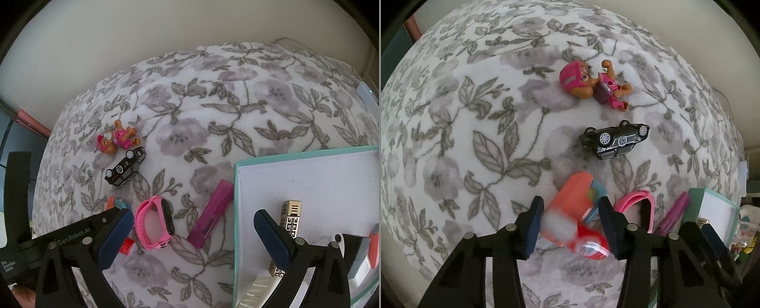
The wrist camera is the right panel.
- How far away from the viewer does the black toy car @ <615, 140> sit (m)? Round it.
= 0.12
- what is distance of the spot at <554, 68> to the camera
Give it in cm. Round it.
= 15
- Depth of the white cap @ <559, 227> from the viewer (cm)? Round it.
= 10
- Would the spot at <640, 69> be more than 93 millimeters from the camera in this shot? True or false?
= true
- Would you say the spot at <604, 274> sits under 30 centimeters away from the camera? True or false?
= true
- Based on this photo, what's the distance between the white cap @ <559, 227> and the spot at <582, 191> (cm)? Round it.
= 3
